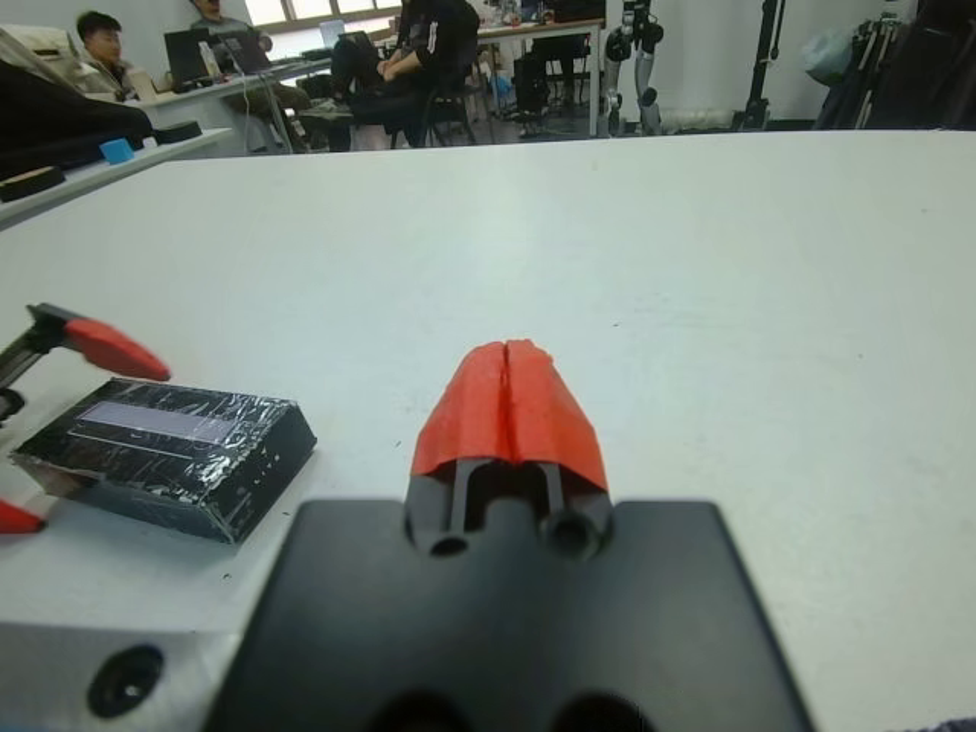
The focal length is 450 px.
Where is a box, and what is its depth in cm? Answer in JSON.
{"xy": [194, 461], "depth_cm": 16.8}
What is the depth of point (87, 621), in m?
0.150
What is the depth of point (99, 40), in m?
2.142
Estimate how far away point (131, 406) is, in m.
0.198
